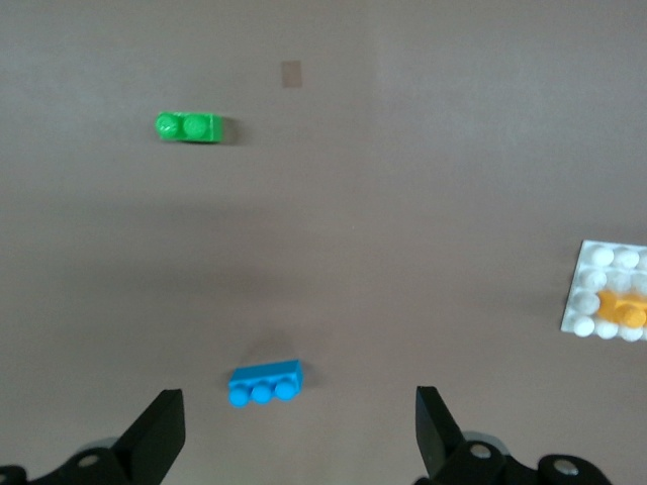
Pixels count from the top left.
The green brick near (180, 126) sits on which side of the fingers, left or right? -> left
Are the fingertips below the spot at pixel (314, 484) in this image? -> No
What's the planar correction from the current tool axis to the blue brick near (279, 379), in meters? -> left 0.054; down 0.147
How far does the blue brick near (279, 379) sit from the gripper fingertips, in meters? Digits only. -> 0.382
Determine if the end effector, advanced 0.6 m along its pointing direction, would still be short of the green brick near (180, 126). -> No
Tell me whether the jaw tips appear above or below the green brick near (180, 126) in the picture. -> Below
